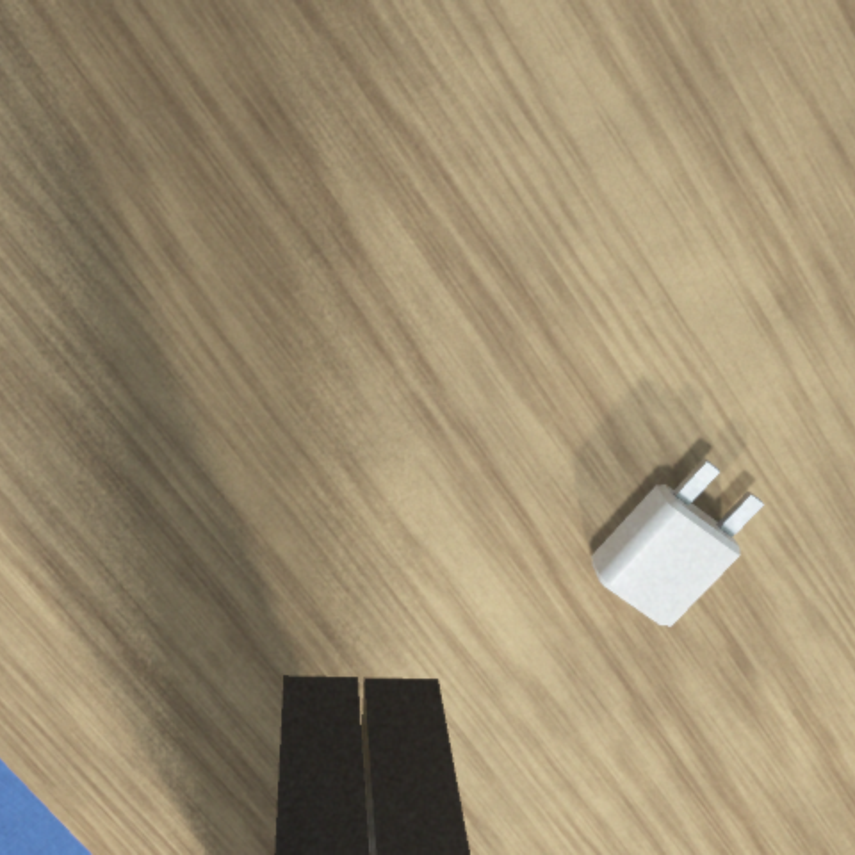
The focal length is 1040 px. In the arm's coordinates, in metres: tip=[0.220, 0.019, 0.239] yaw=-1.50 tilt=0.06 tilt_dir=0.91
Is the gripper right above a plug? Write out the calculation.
Plug: at (672, 547)
Spot straight below the gripper: (363, 340)
Error right in the picture ≈ 0.118 m
Error up in the picture ≈ -0.069 m
Picture right, in the arm's axes = (cos(yaw), sin(yaw)) = (cos(-1.50), sin(-1.50)) = (0.071, -0.997)
Picture up, in the arm's axes = (-sin(yaw), cos(yaw)) = (0.997, 0.071)
Move = error right × picture right + error up × picture up = 0.118 × (0.071, -0.997) + (-0.069) × (0.997, 0.071) = (-0.060, -0.123) m
New position = tip + move = (0.220, 0.019) + (-0.060, -0.123) = (0.160, -0.104) m
Distance to move = √((-0.060)² + (-0.123)²) = 0.137 m
Lined up (within 0.02 m)? 0.137 ≥ 0.02, so no
